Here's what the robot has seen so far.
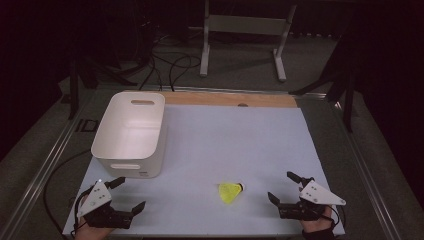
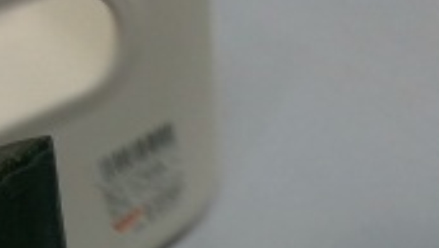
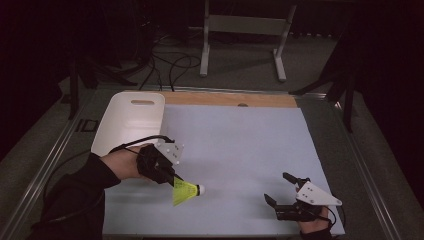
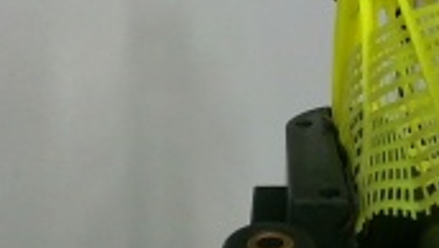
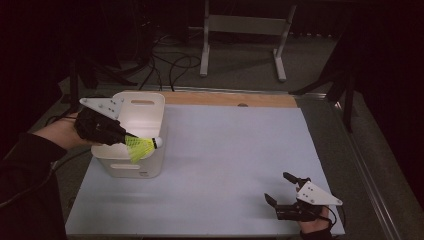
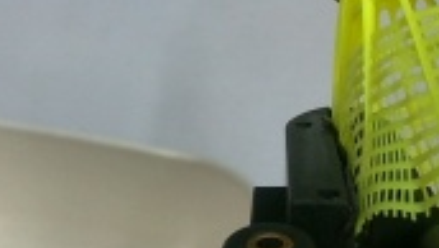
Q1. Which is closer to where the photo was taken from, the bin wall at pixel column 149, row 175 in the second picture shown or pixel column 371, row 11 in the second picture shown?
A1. bin wall at pixel column 149, row 175 in the second picture shown

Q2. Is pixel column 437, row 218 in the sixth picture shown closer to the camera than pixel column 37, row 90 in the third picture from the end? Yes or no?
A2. Yes.

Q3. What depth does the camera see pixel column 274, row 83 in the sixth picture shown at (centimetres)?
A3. 36.6

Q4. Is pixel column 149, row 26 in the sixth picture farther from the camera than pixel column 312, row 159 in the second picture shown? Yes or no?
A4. Yes.

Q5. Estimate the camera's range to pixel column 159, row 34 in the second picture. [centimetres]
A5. 15.8

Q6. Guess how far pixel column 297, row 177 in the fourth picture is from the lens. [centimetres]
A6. 8.8

